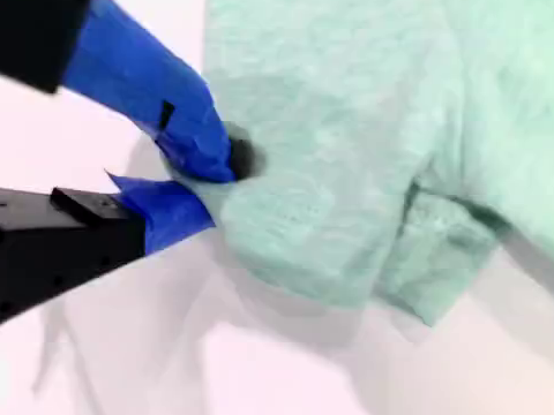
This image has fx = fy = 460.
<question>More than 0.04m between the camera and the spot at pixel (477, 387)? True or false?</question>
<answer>true</answer>
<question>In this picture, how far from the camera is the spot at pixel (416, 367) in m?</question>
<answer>0.080m</answer>
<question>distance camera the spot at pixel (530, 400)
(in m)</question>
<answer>0.072m</answer>
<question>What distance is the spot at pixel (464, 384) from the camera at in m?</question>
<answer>0.077m</answer>
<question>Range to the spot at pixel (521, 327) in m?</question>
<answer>0.072m</answer>
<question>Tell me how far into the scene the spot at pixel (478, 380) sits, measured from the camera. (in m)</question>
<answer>0.075m</answer>
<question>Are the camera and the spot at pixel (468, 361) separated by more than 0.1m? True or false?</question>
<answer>false</answer>
